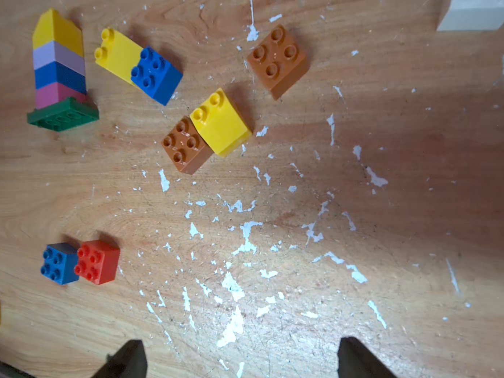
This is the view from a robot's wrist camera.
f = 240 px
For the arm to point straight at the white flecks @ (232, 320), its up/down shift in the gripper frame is 0.082 metres down.
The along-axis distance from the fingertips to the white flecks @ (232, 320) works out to 0.086 metres.
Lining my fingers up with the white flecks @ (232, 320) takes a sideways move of 0.008 metres left.
